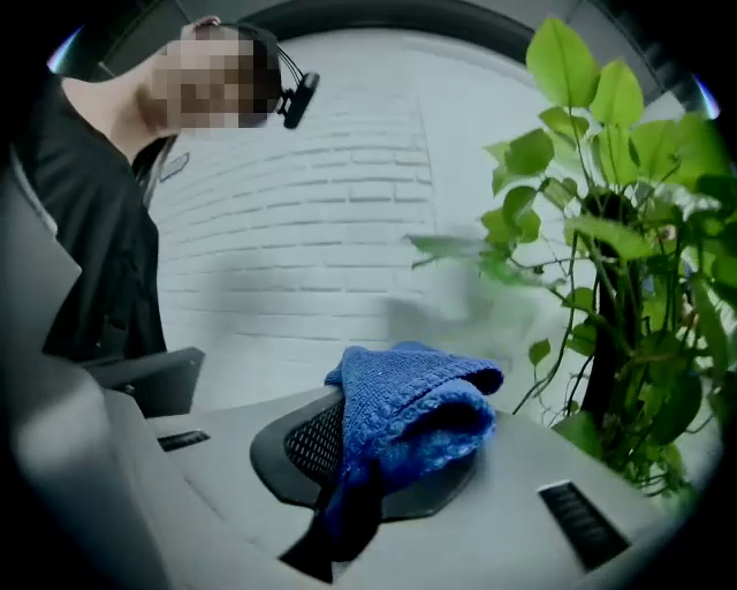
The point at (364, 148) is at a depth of 18.8 inches.
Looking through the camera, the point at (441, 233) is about 18.3 inches away.
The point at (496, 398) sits 18.1 inches from the camera.
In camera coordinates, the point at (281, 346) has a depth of 19.0 inches.
